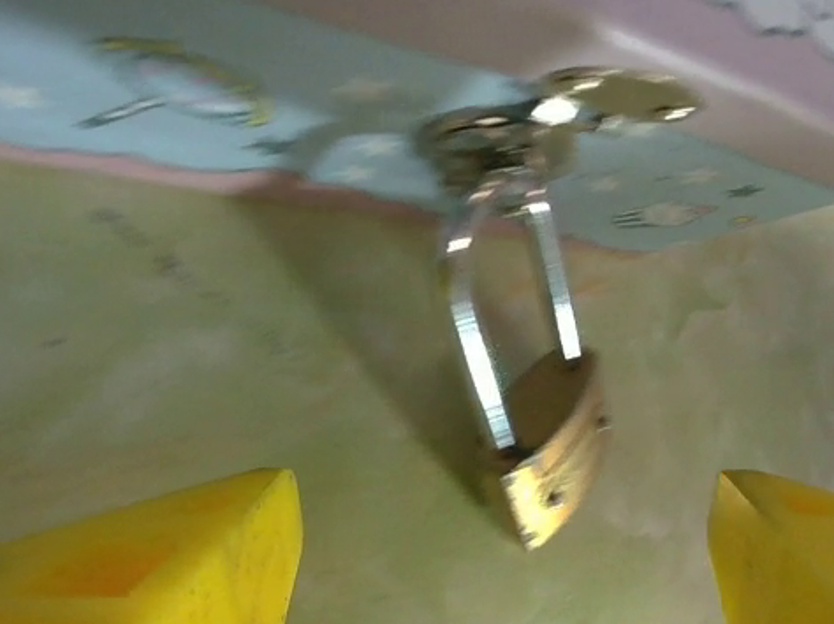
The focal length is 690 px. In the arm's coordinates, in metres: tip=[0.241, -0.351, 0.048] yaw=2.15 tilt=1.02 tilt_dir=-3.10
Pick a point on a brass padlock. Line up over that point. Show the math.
Brass padlock: at (544, 429)
Spot straight below the gripper: (379, 461)
Offset right in the image ~ 0.019 m
Offset up in the image ~ 0.005 m
Image right, in the arm's axes = (cos(yaw), sin(yaw)) = (cos(2.15), sin(2.15)) = (-0.547, 0.837)
Image up, in the arm's axes = (-sin(yaw), cos(yaw)) = (-0.837, -0.547)
Move = offset right * image right + offset up * image up = 0.019 * (-0.547, 0.837) + 0.005 * (-0.837, -0.547) = (-0.015, 0.013) m
Goal = tip + move = (0.241, -0.351) + (-0.015, 0.013) = (0.226, -0.338) m
Distance to move = sqrt((-0.015)**2 + 0.013**2) = 0.01985 m
Lined up before the move (within 0.02 m)? 0.01985 < 0.02, so yes
